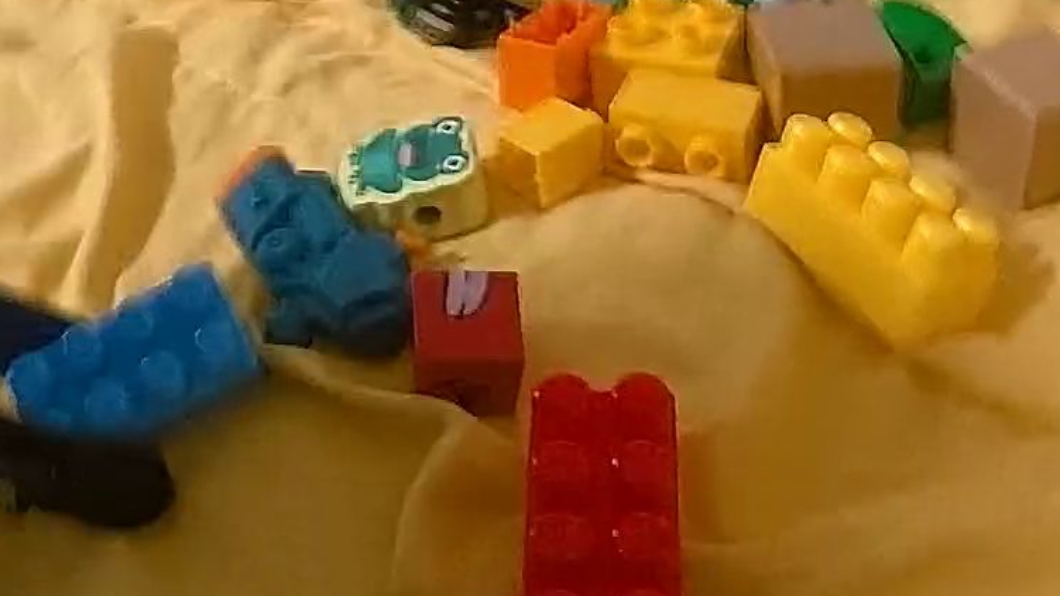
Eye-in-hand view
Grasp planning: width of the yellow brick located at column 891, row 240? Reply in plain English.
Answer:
About 2.8 centimetres across.
